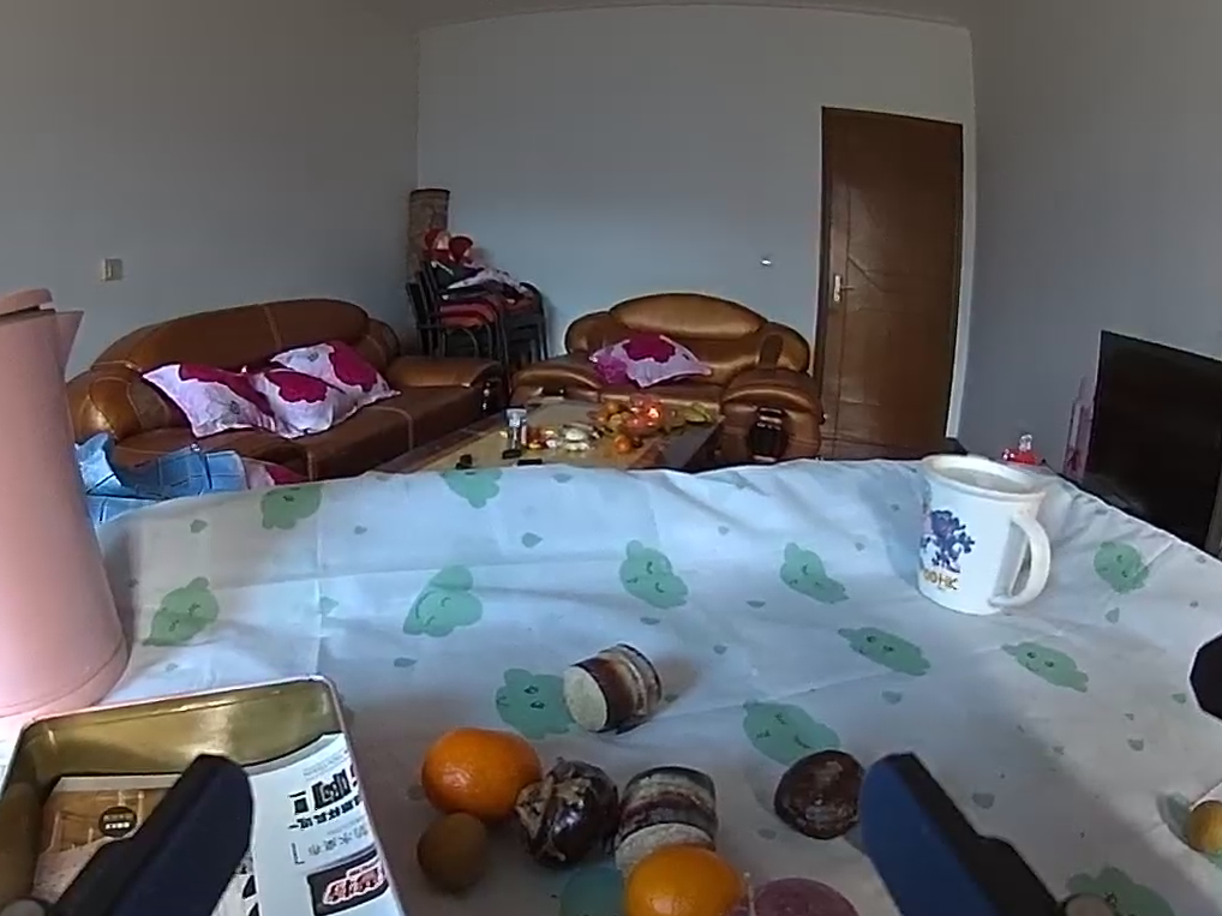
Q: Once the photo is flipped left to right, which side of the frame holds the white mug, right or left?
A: Left.
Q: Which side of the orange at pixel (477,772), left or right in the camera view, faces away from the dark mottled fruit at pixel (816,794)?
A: Left.
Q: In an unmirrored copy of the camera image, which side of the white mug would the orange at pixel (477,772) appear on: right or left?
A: Left.
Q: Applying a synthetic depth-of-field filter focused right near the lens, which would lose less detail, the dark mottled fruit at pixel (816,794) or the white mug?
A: The dark mottled fruit.
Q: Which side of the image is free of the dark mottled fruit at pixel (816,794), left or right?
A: Left.
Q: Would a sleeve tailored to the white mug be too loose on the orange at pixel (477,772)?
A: Yes.
